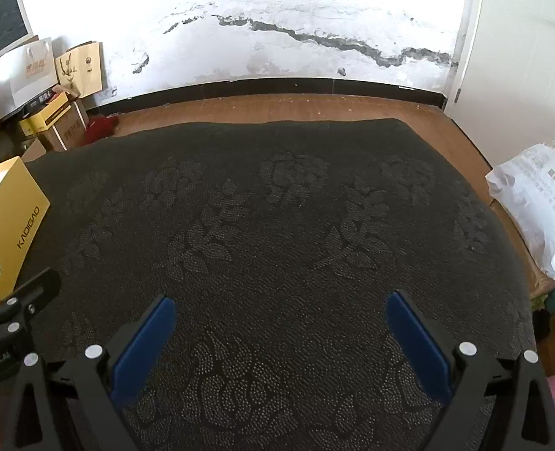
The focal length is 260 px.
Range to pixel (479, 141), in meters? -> Roughly 1.106 meters
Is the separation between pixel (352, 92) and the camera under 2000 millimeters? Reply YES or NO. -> YES
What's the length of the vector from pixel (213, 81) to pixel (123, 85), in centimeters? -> Roughly 61.2 centimeters
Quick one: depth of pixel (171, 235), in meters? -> Roughly 0.270 meters
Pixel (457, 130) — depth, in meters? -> Roughly 1.253 meters
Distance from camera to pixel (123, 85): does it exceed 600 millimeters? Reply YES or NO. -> YES
